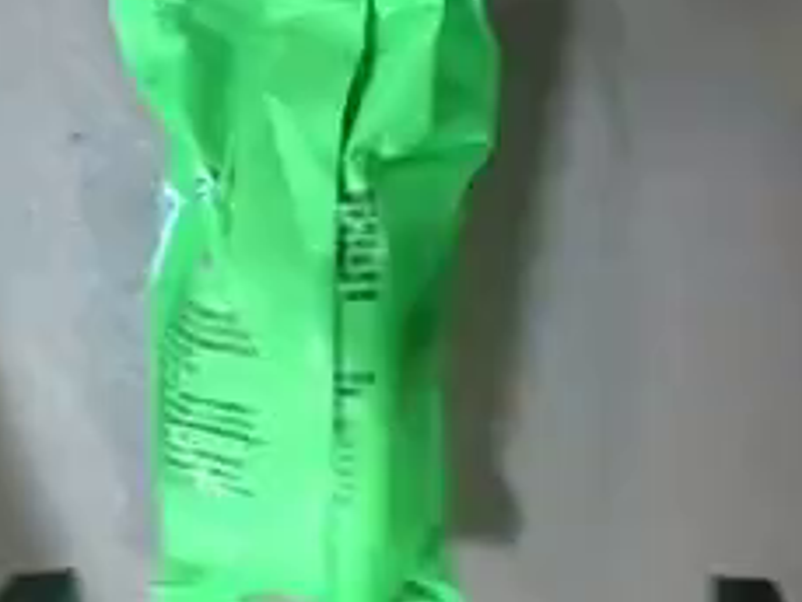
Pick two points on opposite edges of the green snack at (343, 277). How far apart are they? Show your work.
Real size: about 4.9 cm
Opposite edges: (147, 292), (454, 270)
Apparent size = sqrt((454 - 147)^2 + (292 - 270)^2) = 308 px
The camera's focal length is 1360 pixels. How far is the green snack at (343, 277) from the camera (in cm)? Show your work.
Depth = focal length * real size / apparent size = 1360 * 4.9 / 308 = 21.6 cm
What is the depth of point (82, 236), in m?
0.241
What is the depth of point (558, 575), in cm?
24.8
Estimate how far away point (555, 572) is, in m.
0.248
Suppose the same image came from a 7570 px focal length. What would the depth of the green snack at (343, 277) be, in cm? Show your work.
Depth = focal length * real size / apparent size = 7570 * 4.9 / 308 = 120.4 cm
